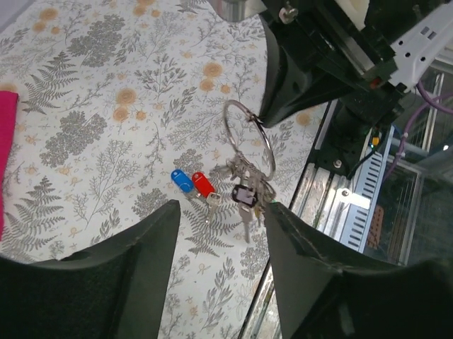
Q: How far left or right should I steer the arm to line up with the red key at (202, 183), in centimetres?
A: Centering the tool tip on the red key at (202, 183) calls for a sideways translation of 3.9 cm left.
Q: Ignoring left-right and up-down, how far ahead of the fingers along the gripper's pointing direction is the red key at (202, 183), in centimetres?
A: Ignoring sideways offset, the red key at (202, 183) is ahead of the fingertips along the tool axis by 20.2 cm.
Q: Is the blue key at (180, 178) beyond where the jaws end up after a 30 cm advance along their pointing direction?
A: No.
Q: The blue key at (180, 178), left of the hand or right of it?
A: The side of the gripper that the blue key at (180, 178) is on is the left.
